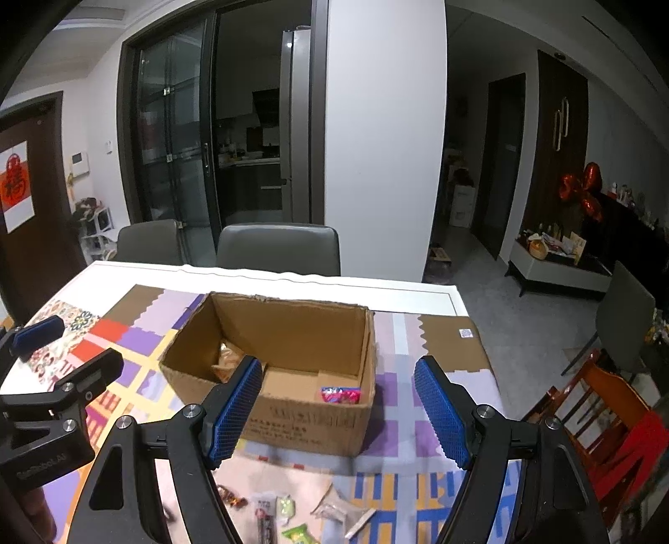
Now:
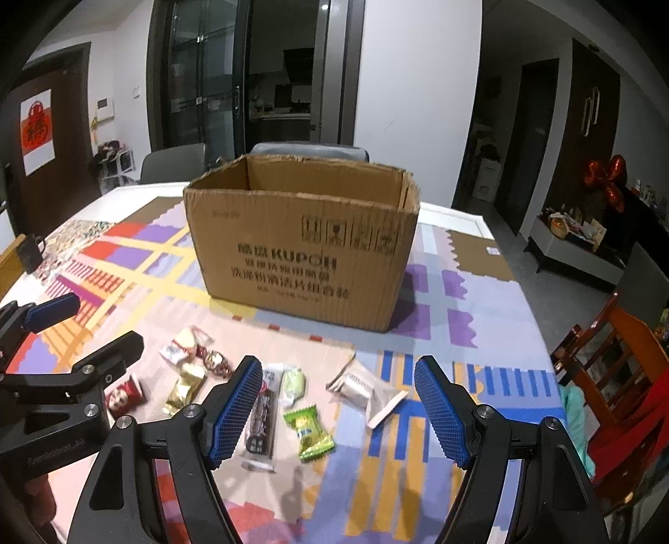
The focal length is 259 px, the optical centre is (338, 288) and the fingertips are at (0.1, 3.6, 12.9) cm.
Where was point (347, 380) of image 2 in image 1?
[326, 509]
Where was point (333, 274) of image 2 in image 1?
[304, 434]
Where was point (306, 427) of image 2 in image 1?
[300, 540]
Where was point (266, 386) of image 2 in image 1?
[265, 512]
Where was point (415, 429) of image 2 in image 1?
[383, 533]
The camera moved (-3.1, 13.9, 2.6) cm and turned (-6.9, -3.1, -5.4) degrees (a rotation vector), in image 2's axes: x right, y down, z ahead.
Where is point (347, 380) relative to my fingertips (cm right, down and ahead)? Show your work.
In image 1: (326, 509)
Lens distortion: too large to triangulate
Depth ≈ 21.4 cm
Right of the camera ≈ 0.8 cm
Down from the camera ≈ 8.0 cm
From the fingertips = (right, down, depth) − fingertips = (0.8, 8.0, 21.4) − (0.1, 3.6, 12.9) = (0.7, 4.4, 8.5) cm
Between the fingers? no
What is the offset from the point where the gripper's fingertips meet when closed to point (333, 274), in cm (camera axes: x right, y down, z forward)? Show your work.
In image 1: (304, 434)
Lens distortion: too large to triangulate
Depth ≈ 24.4 cm
Right of the camera = (x − centre x) × depth / focal length = (333 − 338) × 24.4 / 259 = -0.5 cm
Down from the camera = (y − centre y) × depth / focal length = (274 − 288) × 24.4 / 259 = -1.3 cm
From the fingertips = (right, down, depth) − fingertips = (-0.5, -1.3, 24.4) − (0.1, 3.6, 12.9) = (-0.6, -4.9, 11.5) cm
Between the fingers? no
